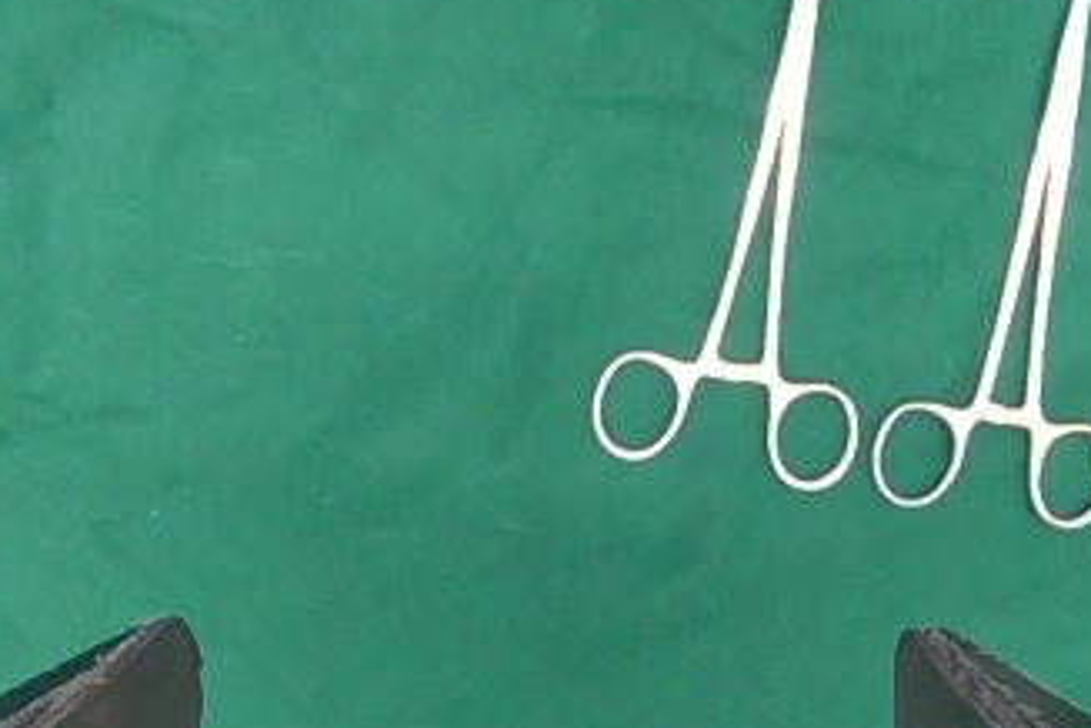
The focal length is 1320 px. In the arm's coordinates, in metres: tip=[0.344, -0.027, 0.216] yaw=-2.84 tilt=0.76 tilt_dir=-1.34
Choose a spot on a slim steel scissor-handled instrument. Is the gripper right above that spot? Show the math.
Slim steel scissor-handled instrument: at (1035, 252)
Where the gripper would land: (539, 465)
Error right in the image ≈ 0.129 m
Error up in the image ≈ 0.056 m
Image right, in the arm's axes = (cos(yaw), sin(yaw)) = (cos(-2.84), sin(-2.84)) = (-0.955, -0.297)
Image up, in the arm's axes = (-sin(yaw), cos(yaw)) = (0.297, -0.955)
Move = error right · image right + error up · image up = 0.129 · (-0.955, -0.297) + 0.056 · (0.297, -0.955) = (-0.107, -0.092) m
Goal = tip + move = (0.344, -0.027) + (-0.107, -0.092) = (0.237, -0.119) m
Distance to move = √((-0.107)² + (-0.092)²) = 0.141 m
Lined up (within 0.02 m)? 0.141 ≥ 0.02, so no
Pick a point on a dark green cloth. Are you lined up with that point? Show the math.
Dark green cloth: at (128, 135)
Where the gripper would land: (539, 465)
Error right in the image ≈ -0.102 m
Error up in the image ≈ 0.083 m
Image right, in the arm's axes = (cos(yaw), sin(yaw)) = (cos(-2.84), sin(-2.84)) = (-0.955, -0.297)
Image up, in the arm's axes = (-sin(yaw), cos(yaw)) = (0.297, -0.955)
Move = error right · image right + error up · image up = -0.102 · (-0.955, -0.297) + 0.083 · (0.297, -0.955) = (0.122, -0.049) m
Goal = tip + move = (0.344, -0.027) + (0.122, -0.049) = (0.466, -0.076) m
Distance to move = √(0.122² + (-0.049)²) = 0.131 m
Lined up (within 0.02 m)? 0.131 ≥ 0.02, so no
